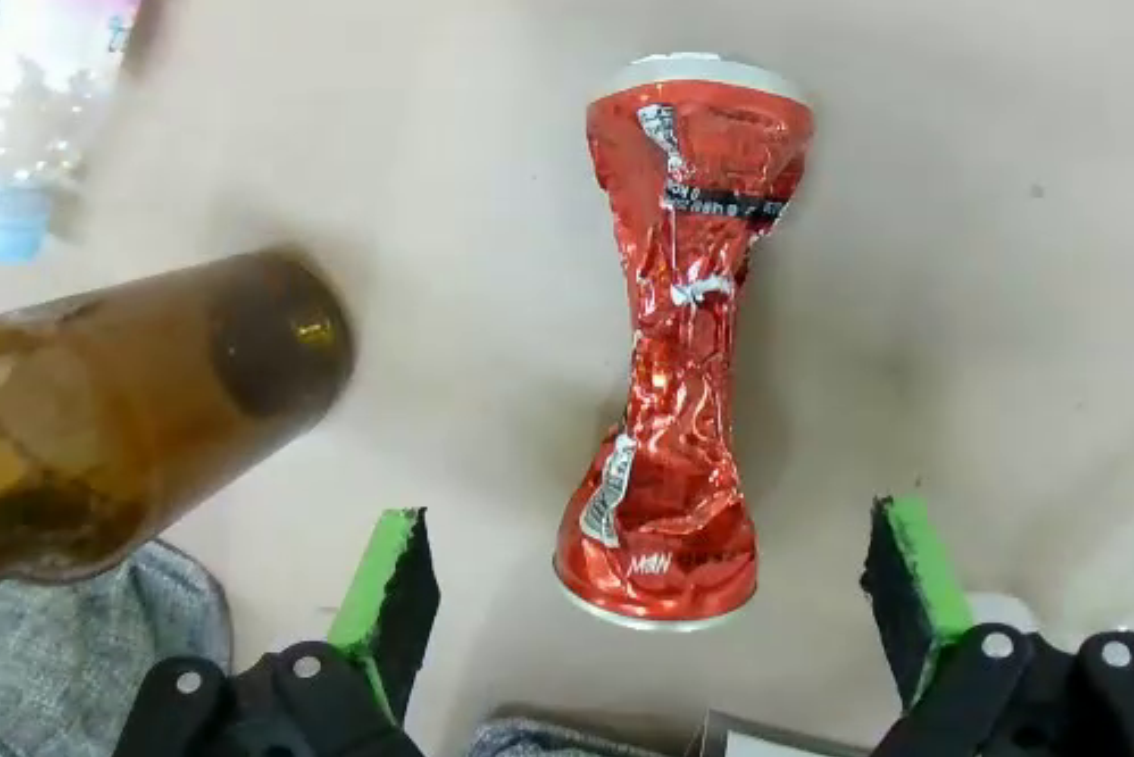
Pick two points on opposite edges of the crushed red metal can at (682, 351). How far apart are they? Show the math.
True size ≈ 12.3 cm
Edge pixels: (663, 623), (704, 56)
Apparent size = √((704 − 663)² + (623 − 56)²) = 568 px
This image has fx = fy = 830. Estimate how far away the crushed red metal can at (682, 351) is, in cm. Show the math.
Depth = focal length × true size ÷ apparent size = 830 × 12.3 ÷ 568 = 18.0 cm
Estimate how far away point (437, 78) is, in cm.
21.6
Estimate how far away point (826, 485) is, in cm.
22.2
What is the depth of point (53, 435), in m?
0.115
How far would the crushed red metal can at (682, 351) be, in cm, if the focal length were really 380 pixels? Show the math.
Depth = focal length × true size ÷ apparent size = 380 × 12.3 ÷ 568 = 8.2 cm
